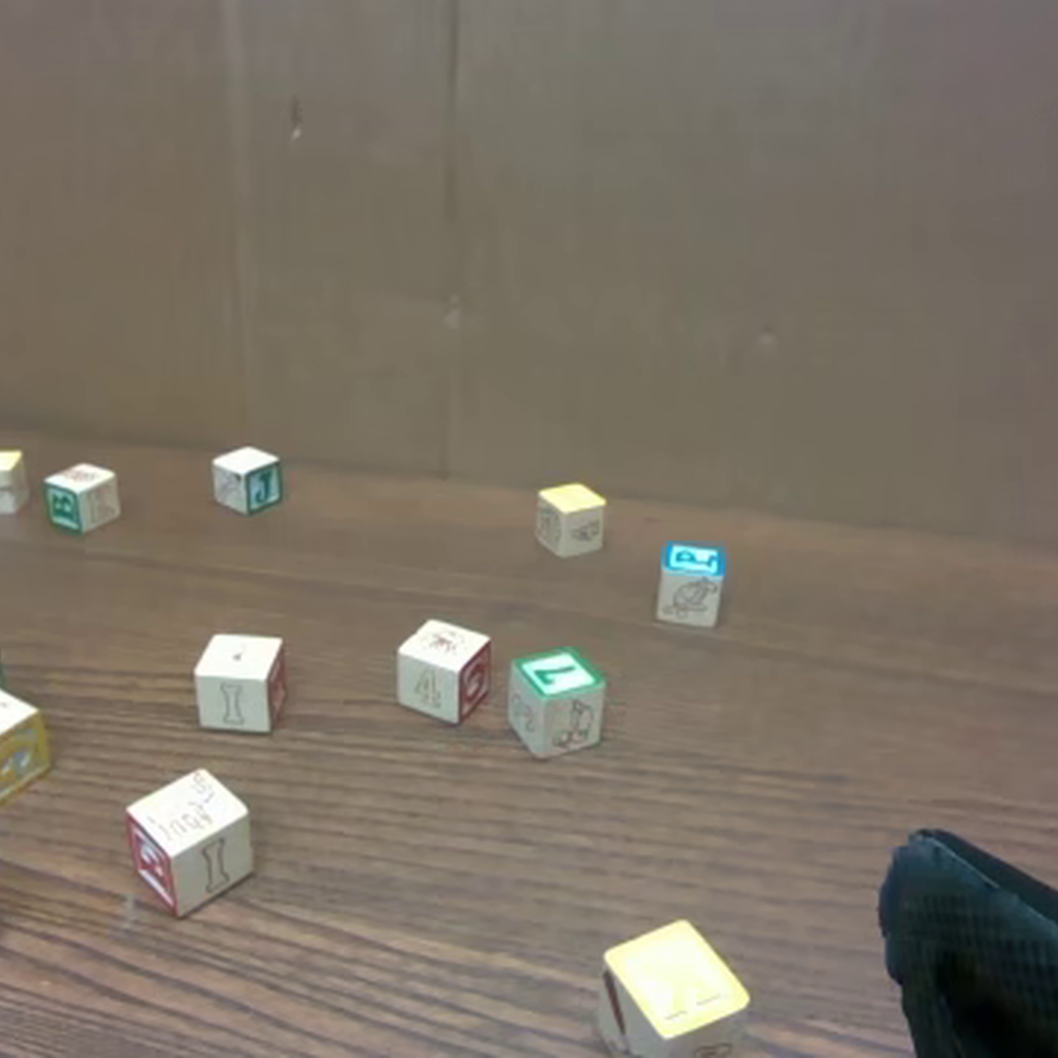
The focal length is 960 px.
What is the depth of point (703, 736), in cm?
40.0
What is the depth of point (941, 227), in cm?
50.6
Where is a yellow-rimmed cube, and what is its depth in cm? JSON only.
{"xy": [668, 1009], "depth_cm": 25.1}
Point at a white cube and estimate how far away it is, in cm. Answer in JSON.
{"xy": [448, 650], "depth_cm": 40.6}
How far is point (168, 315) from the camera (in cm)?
65.9
